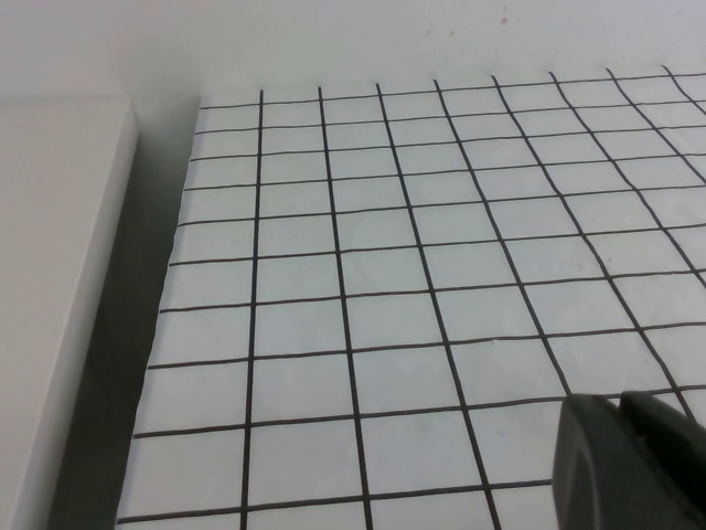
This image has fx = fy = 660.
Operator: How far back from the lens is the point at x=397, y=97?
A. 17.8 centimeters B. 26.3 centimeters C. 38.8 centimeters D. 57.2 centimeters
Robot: D.
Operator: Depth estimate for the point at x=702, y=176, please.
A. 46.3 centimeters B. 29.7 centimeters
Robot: A.
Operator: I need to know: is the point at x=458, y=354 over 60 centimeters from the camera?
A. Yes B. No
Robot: B.
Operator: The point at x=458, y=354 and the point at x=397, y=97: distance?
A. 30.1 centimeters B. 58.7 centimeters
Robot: A.
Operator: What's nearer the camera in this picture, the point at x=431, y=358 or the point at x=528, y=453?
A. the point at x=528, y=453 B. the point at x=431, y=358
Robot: A.
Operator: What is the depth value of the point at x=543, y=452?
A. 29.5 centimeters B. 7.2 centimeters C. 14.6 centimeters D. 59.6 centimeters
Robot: A.
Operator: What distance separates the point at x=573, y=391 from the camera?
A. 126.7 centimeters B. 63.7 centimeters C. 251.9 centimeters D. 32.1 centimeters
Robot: D.
